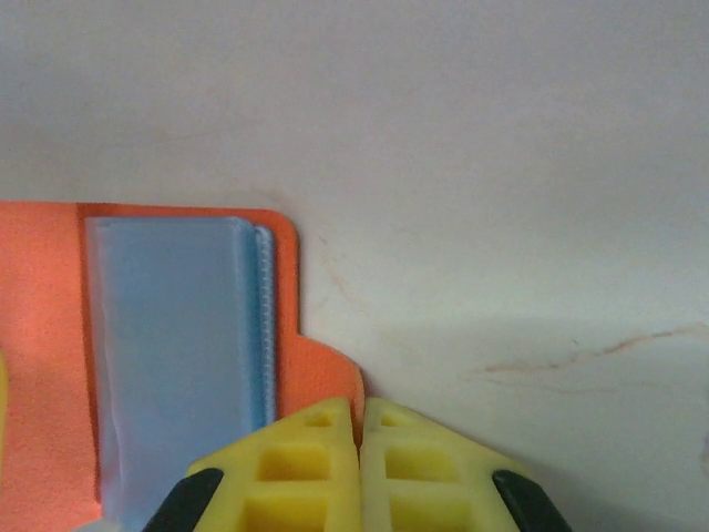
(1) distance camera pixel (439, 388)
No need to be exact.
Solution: 4 inches
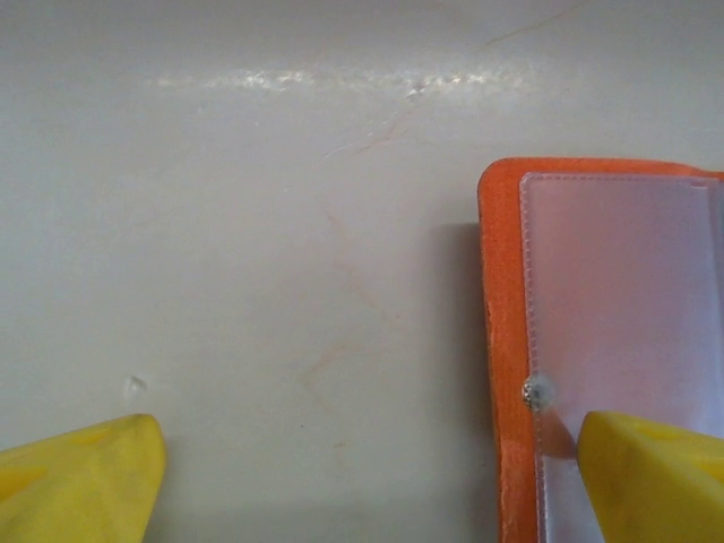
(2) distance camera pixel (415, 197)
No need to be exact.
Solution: 4 inches
